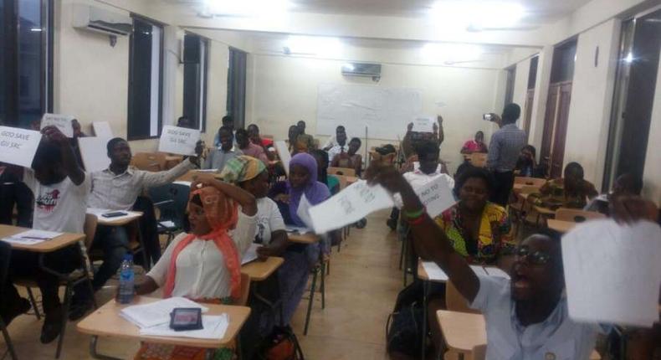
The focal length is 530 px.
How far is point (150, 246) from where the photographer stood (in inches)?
167

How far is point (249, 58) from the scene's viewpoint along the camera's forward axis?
508 inches

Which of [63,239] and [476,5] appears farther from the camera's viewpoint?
[476,5]

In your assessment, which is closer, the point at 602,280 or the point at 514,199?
the point at 602,280

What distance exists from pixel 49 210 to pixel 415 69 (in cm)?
1054

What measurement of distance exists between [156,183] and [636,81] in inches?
190

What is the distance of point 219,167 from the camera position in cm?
630

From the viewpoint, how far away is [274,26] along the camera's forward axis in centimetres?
851

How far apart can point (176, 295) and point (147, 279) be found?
0.51ft

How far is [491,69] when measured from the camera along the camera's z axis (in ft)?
41.5

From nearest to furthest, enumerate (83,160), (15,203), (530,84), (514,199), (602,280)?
1. (602,280)
2. (15,203)
3. (83,160)
4. (514,199)
5. (530,84)

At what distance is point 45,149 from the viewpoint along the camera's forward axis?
3.34 meters

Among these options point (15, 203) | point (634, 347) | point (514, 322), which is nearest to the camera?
point (514, 322)

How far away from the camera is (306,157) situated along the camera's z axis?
12.1 ft

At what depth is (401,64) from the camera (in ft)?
42.0

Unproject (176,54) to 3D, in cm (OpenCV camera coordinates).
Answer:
(-245, -201, 852)

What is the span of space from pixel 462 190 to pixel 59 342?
2451 mm

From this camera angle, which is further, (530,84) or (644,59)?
(530,84)

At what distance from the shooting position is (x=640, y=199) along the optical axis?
999 mm

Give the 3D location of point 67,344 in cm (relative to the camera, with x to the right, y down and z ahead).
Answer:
(-158, 99, 321)

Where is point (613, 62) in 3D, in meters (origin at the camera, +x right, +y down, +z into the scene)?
(3.08, -1.28, 5.79)

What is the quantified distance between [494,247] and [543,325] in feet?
4.38

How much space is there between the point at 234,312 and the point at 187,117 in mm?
7519
